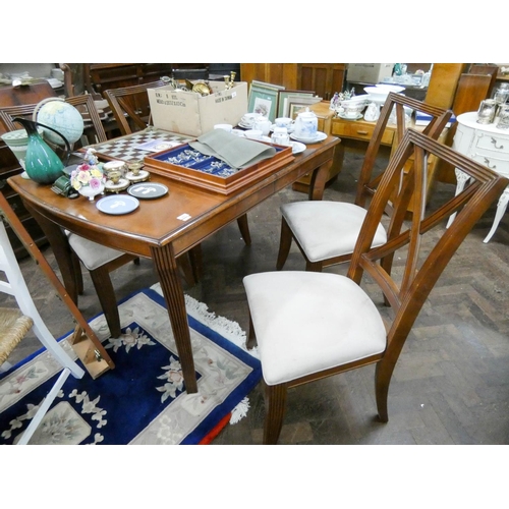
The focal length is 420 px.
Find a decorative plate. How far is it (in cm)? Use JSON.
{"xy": [117, 205], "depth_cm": 141.9}
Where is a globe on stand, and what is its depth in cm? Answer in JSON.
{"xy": [59, 120], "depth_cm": 166.0}
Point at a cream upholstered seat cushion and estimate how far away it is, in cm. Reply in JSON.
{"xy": [310, 323], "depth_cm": 137.5}
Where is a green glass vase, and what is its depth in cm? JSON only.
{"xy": [41, 155], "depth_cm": 150.1}
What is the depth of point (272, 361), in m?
1.290
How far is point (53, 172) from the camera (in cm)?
153.4
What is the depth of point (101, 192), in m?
1.487
